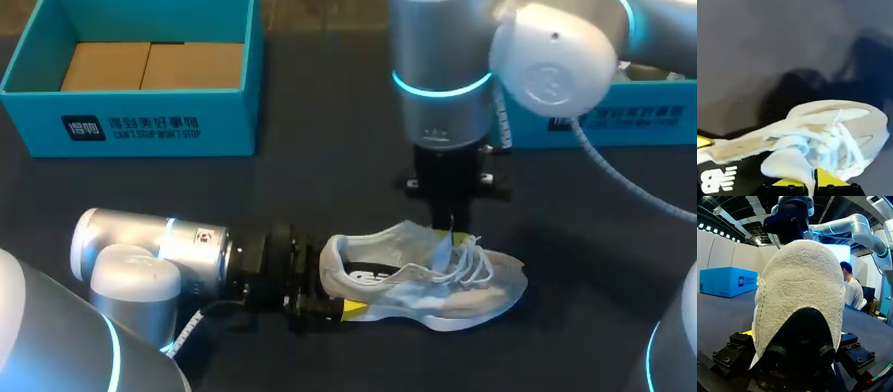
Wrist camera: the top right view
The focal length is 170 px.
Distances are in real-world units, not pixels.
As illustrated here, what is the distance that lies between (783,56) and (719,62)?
9.1cm

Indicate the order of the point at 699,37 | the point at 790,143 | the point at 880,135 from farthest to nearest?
the point at 699,37 > the point at 880,135 > the point at 790,143

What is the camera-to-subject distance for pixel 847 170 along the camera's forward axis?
6.00 inches

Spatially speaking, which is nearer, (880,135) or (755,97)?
(880,135)

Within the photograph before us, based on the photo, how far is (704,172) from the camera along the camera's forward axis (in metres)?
0.174

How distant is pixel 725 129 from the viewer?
218 millimetres

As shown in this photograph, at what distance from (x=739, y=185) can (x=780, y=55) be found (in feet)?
0.579

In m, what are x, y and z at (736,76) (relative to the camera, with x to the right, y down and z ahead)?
(-0.080, -0.029, 0.219)

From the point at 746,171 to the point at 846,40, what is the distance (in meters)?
0.224

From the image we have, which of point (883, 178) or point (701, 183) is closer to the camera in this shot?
point (701, 183)

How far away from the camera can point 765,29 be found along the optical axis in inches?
8.70

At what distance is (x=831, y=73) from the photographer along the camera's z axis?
22.6 cm

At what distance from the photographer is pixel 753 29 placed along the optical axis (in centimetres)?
22.0

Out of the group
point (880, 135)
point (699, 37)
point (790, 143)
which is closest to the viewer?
point (790, 143)

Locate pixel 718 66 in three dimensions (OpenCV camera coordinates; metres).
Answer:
(-0.108, -0.045, 0.217)

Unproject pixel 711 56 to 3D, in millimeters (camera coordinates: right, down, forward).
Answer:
(-122, -61, 216)

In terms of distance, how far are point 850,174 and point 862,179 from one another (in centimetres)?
10.2

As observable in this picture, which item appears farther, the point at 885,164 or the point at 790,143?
the point at 885,164

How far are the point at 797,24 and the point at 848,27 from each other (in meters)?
0.078

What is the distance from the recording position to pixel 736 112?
0.219 m

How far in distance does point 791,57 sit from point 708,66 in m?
0.120

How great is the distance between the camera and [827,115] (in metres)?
0.169

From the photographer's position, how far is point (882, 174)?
0.231 m
